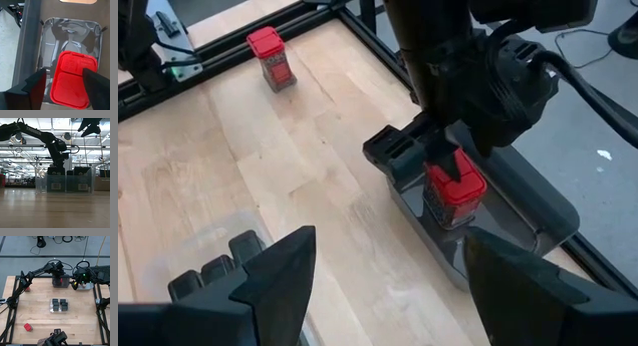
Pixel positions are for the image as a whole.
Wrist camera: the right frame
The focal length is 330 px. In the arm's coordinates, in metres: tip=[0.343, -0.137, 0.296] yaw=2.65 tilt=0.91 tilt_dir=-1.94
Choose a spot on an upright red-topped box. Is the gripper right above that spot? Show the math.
Upright red-topped box: pixel (454, 191)
Spot straight below the gripper: (412, 334)
Offset right in the image ≈ 0.058 m
Offset up in the image ≈ 0.131 m
Image right, in the arm's axes = (cos(yaw), sin(yaw)) = (cos(2.65), sin(2.65)) = (-0.882, 0.472)
Image up, in the arm's axes = (-sin(yaw), cos(yaw)) = (-0.472, -0.882)
Move = offset right · image right + offset up · image up = 0.058 · (-0.882, 0.472) + 0.131 · (-0.472, -0.882) = (-0.113, -0.088) m
Target = tip + move = (0.343, -0.137) + (-0.113, -0.088) = (0.230, -0.225) m
Distance to move = √((-0.113)² + (-0.088)²) = 0.143 m
Lined up (within 0.02 m)? 0.143 ≥ 0.02, so no
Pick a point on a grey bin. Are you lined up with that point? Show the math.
Grey bin: pixel (548, 210)
Spot straight below the gripper: (412, 334)
Offset right in the image ≈ 0.160 m
Offset up in the image ≈ 0.118 m
Image right, in the arm's axes = (cos(yaw), sin(yaw)) = (cos(2.65), sin(2.65)) = (-0.882, 0.472)
Image up, in the arm's axes = (-sin(yaw), cos(yaw)) = (-0.472, -0.882)
Move = offset right · image right + offset up · image up = 0.160 · (-0.882, 0.472) + 0.118 · (-0.472, -0.882) = (-0.197, -0.029) m
Target = tip + move = (0.343, -0.137) + (-0.197, -0.029) = (0.146, -0.166) m
Distance to move = √((-0.197)² + (-0.029)²) = 0.199 m
Lined up (within 0.02 m)? 0.199 ≥ 0.02, so no
